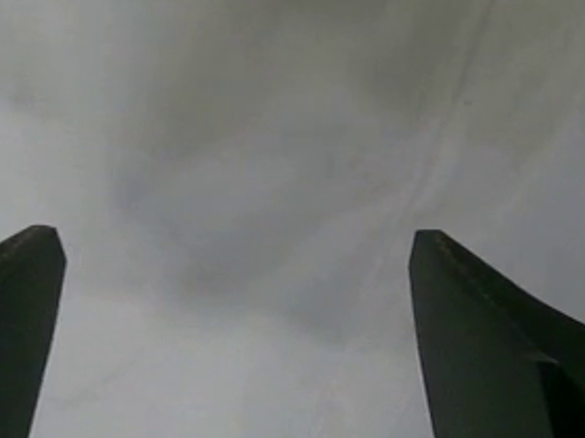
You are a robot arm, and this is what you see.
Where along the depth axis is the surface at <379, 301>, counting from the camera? 20.5 centimeters or so.
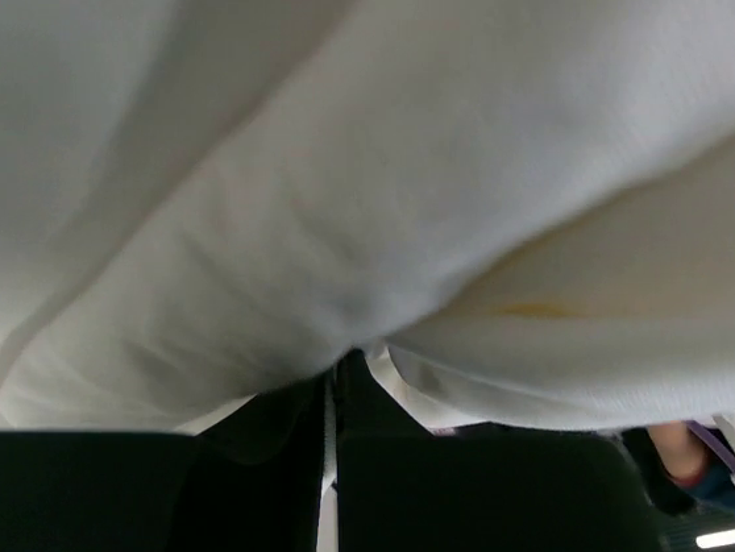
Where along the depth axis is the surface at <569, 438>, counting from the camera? 3.5 centimeters or so.
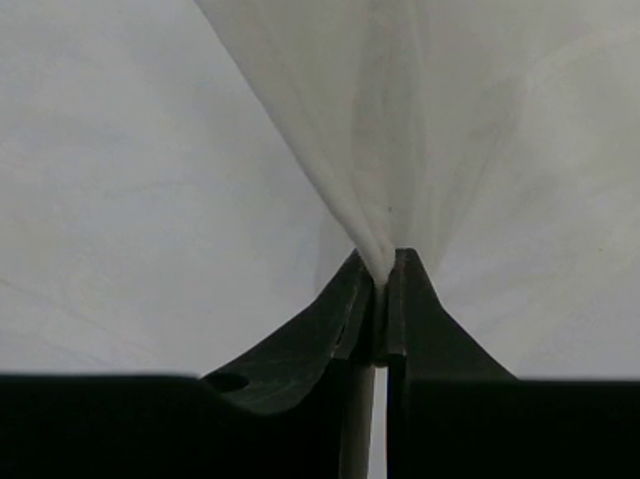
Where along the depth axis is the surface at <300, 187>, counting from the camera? 23.7 centimeters or so.
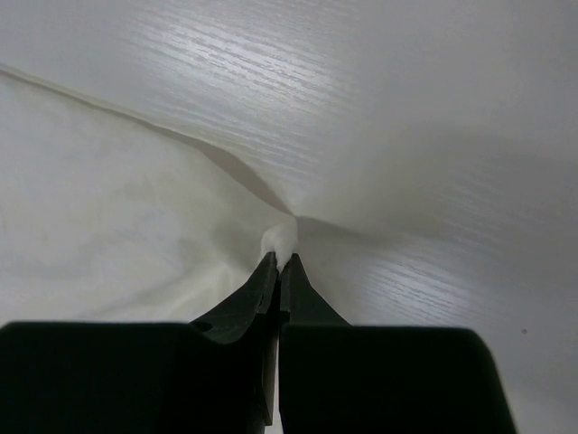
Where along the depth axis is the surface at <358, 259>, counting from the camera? 15.4 centimeters or so.
